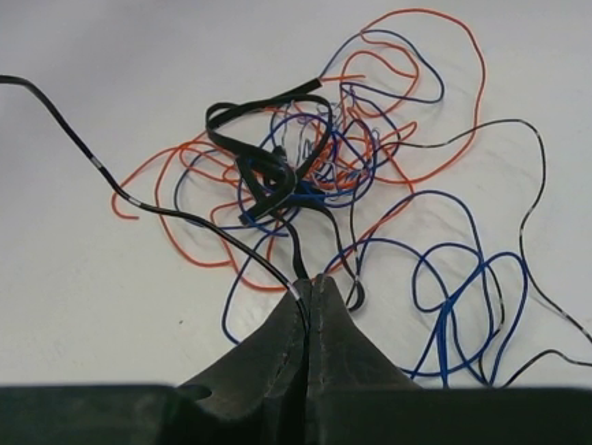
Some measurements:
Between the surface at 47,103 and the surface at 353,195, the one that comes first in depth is the surface at 353,195.
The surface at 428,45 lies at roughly 398 millimetres from the camera.
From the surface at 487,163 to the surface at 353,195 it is 86 millimetres.
